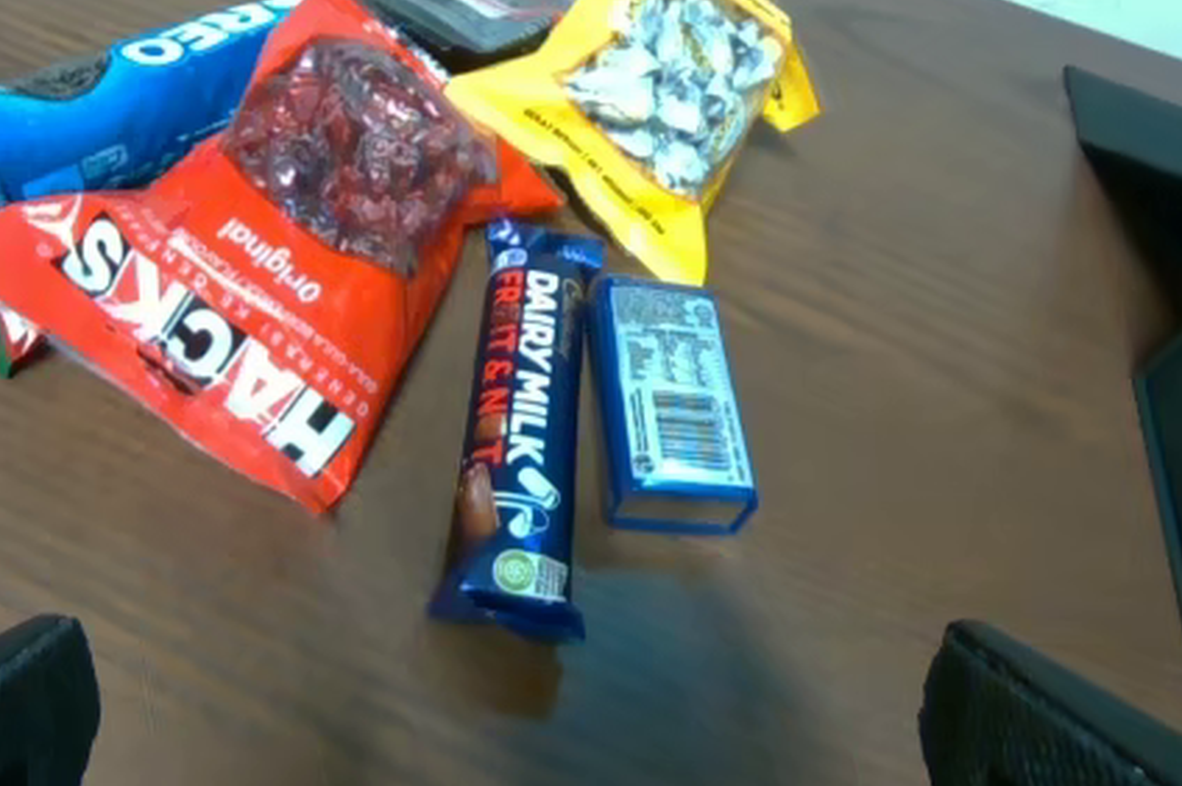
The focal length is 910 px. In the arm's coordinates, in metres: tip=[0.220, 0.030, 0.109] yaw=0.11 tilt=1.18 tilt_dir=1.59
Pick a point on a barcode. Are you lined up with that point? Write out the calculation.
Barcode: at (692, 430)
Spot straight below the gripper: below the image
Gap right in the image ~ 0.076 m
Gap up in the image ~ 0.110 m
Image right, in the arm's axes = (cos(yaw), sin(yaw)) = (cos(0.11), sin(0.11)) = (0.994, 0.110)
Image up, in the arm's axes = (-sin(yaw), cos(yaw)) = (-0.110, 0.994)
Move = gap right * image right + gap up * image up = 0.076 * (0.994, 0.110) + 0.110 * (-0.110, 0.994) = (0.063, 0.118) m
New position = tip + move = (0.220, 0.030) + (0.063, 0.118) = (0.283, 0.148) m
Distance to move = sqrt(0.063**2 + 0.118**2) = 0.134 m
Lined up (within 0.02 m)? 0.134 >= 0.02, so no
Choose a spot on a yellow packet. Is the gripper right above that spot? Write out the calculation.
Yellow packet: at (628, 104)
Spot straight below the gripper: below the image
Gap right in the image ~ 0.060 m
Gap up in the image ~ 0.229 m
Image right, in the arm's axes = (cos(yaw), sin(yaw)) = (cos(0.11), sin(0.11)) = (0.994, 0.110)
Image up, in the arm's axes = (-sin(yaw), cos(yaw)) = (-0.110, 0.994)
Move = gap right * image right + gap up * image up = 0.060 * (0.994, 0.110) + 0.229 * (-0.110, 0.994) = (0.034, 0.234) m
New position = tip + move = (0.220, 0.030) + (0.034, 0.234) = (0.254, 0.264) m
Distance to move = sqrt(0.034**2 + 0.234**2) = 0.236 m
Lined up (within 0.02 m)? 0.236 >= 0.02, so no
